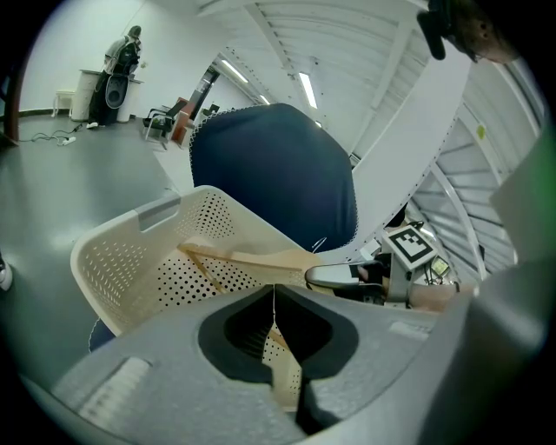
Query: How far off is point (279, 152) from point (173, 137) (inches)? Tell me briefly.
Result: The direct distance between point (173, 137) and point (279, 152) works out to 147.5 in.
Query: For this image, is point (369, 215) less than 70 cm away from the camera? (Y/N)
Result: Y
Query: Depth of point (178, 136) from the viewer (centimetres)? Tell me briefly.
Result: Point (178, 136) sits 243.2 cm from the camera.
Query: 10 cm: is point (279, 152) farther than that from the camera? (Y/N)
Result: Y
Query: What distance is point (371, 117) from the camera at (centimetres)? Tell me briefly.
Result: Along the camera's viewing axis, point (371, 117) is 188.9 cm out.
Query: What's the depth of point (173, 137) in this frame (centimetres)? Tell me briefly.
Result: Point (173, 137) appears at a camera distance of 238.0 cm.
